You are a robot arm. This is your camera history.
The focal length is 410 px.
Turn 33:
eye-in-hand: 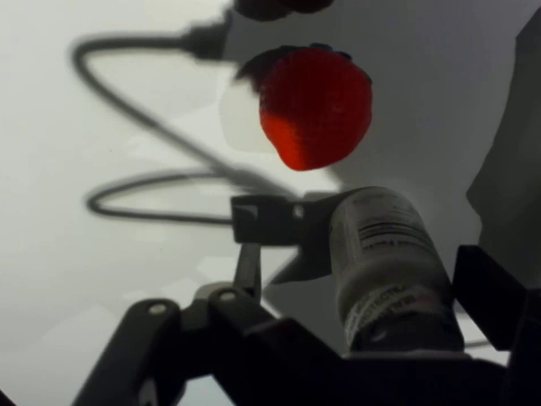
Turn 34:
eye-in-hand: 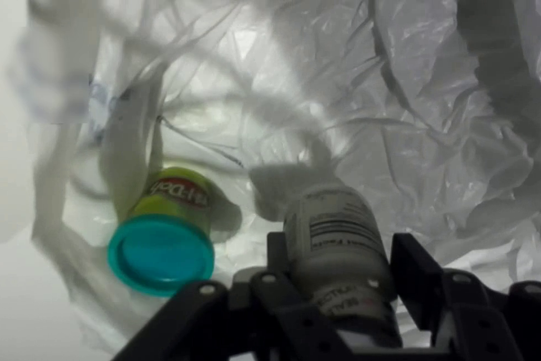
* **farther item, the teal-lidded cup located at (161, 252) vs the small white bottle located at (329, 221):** teal-lidded cup
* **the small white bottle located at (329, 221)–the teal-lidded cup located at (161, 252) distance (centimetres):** 8.1
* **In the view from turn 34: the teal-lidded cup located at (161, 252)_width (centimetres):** 4.5
